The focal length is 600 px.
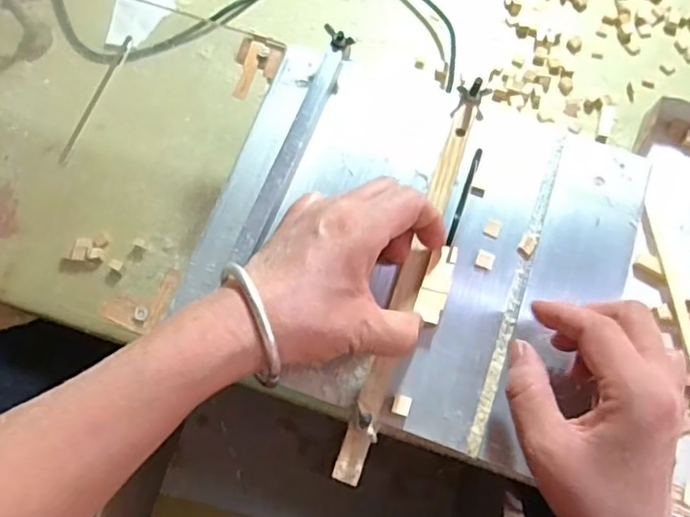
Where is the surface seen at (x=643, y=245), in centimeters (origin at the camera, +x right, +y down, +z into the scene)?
(23.6, -1.0, 47.6)

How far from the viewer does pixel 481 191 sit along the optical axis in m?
0.40

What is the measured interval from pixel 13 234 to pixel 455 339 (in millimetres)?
349

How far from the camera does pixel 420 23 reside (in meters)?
0.54

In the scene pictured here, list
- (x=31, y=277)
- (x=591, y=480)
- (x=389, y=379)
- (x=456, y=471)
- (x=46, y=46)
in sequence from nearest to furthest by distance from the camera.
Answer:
(x=591, y=480) < (x=389, y=379) < (x=31, y=277) < (x=46, y=46) < (x=456, y=471)

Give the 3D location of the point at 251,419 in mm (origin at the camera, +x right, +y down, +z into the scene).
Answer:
(-113, 197, 734)

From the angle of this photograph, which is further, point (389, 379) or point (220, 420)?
point (220, 420)

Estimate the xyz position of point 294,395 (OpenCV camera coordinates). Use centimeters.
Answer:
(-3.0, 8.1, 35.8)

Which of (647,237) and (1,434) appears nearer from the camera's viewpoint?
(1,434)

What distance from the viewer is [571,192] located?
0.40m

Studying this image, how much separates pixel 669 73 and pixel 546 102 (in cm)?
11.7

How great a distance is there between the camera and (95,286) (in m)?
0.47

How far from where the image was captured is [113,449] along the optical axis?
0.886 ft

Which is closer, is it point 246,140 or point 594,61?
point 246,140

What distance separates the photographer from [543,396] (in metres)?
0.31

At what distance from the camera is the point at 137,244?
0.47 metres

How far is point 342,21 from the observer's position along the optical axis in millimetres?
544

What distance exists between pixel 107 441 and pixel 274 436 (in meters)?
0.48

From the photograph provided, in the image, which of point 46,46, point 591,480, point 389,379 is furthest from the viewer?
point 46,46

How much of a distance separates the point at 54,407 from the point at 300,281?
0.12m

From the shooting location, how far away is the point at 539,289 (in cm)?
37.9

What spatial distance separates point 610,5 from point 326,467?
56.7 centimetres

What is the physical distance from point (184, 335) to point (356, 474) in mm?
131
